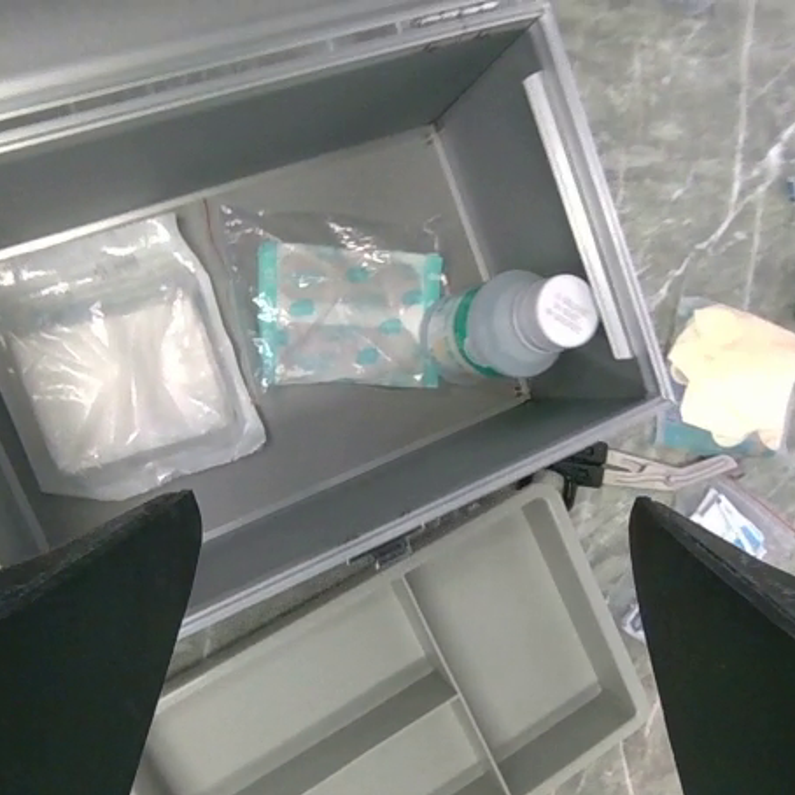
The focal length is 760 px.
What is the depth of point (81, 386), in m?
0.314
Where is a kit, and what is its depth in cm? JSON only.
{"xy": [480, 158], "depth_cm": 35.1}
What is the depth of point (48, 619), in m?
0.094
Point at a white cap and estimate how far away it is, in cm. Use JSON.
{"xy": [566, 312], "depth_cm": 29.3}
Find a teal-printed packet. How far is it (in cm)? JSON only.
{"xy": [342, 317], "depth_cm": 36.0}
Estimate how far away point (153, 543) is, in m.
0.126
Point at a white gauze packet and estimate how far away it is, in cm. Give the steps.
Pixel: (112, 359)
Edge pixels: (14, 397), (220, 323)
Apparent span = √((220 - 14)² + (397 - 323)²) = 219 px
Actual span ≈ 9.0 cm
Depth = focal length × actual span / apparent span = 760 × 9.0 / 219 = 31.2 cm
